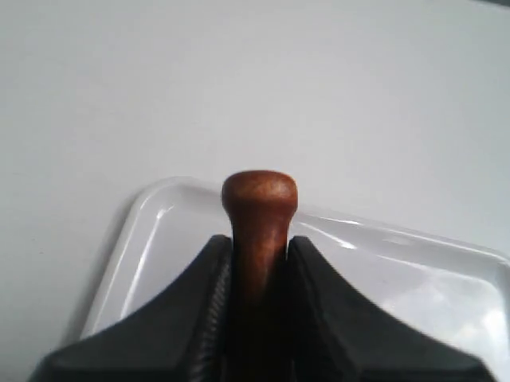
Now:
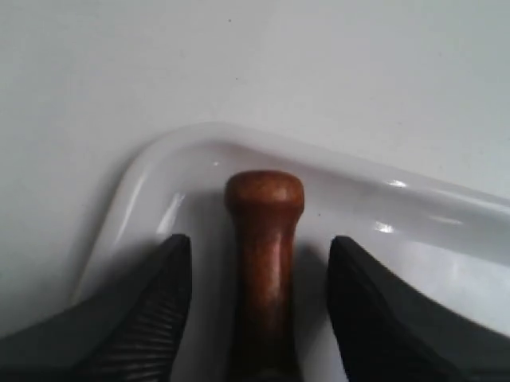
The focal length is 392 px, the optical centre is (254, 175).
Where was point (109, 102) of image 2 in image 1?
[129, 164]
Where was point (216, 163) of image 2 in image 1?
[185, 192]
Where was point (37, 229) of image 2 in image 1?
[89, 226]
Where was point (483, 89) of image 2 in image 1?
[319, 159]
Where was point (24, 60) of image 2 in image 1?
[84, 144]
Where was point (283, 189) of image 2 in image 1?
moved
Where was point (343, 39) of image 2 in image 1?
[249, 136]
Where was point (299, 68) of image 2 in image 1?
[227, 149]
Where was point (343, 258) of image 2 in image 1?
on the gripper
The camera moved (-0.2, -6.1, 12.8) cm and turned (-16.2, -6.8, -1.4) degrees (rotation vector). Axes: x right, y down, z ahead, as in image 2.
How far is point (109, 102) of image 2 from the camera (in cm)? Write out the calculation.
Same point in image 1: (129, 164)
Lens distortion: small
Corrected for the turn = (129, 164) rotated by (16.2, 6.8, 1.4) degrees = (176, 49)
Parallax in x = 176 - 109 = 67 px
Pixels from centre = 176 - 254 = -78 px
Depth = (focal length * move right - pixels from centre * move ahead) / parallax = (392 * (-0.2) - (-78) * 12.8) / 67 = (-78.4 - (-998.4)) / 67 = 920 / 67 = 13.7 cm
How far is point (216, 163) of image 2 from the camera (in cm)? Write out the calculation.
Same point in image 1: (185, 192)
Lens distortion: small
Corrected for the turn = (185, 192) rotated by (16.2, 6.8, 1.4) degrees = (232, 79)
Parallax in y = 79 - 163 = -84 px
Pixels from centre = 79 - 175 = -96 px
Depth = (focal length * move down - pixels from centre * move ahead) / parallax = (392 * (-6.1) - (-96) * 12.8) / (-84) = (-2391.2 - (-1228.8)) / (-84) = -1162.4 / (-84) = 13.8 cm
